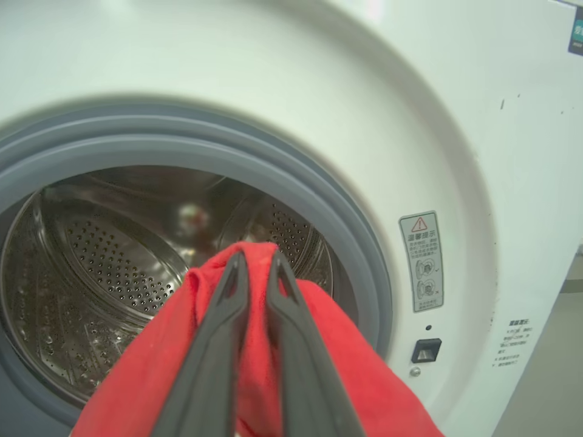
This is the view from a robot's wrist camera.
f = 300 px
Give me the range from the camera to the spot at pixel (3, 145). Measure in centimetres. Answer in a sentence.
Along the camera's viewing axis, the spot at pixel (3, 145) is 12.8 cm out.
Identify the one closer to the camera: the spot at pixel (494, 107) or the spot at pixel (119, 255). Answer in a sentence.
Checking the spot at pixel (494, 107) against the spot at pixel (119, 255), the one with less depth is the spot at pixel (494, 107).
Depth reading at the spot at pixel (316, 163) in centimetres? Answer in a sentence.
Measured from the camera, the spot at pixel (316, 163) is 17.5 cm away.
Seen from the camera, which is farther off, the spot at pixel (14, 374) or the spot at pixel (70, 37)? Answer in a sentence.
Of the spot at pixel (14, 374) and the spot at pixel (70, 37), the more distant from the viewpoint is the spot at pixel (14, 374).
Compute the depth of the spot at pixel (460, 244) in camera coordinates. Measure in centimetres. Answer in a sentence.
Measured from the camera, the spot at pixel (460, 244) is 21.8 cm away.
